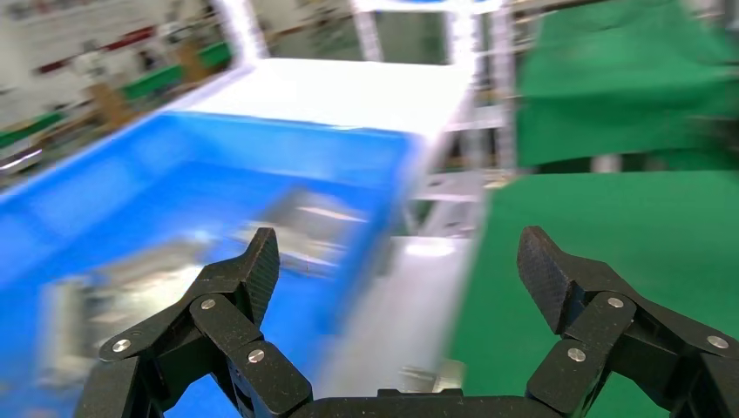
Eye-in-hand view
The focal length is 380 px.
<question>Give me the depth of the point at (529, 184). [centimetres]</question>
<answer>~104.6 cm.</answer>
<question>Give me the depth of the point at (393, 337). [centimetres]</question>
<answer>~76.3 cm.</answer>
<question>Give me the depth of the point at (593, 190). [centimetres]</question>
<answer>~96.6 cm.</answer>
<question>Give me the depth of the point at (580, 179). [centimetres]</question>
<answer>~101.2 cm.</answer>
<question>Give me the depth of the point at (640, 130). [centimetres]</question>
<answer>~161.5 cm.</answer>
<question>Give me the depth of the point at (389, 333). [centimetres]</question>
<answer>~77.5 cm.</answer>
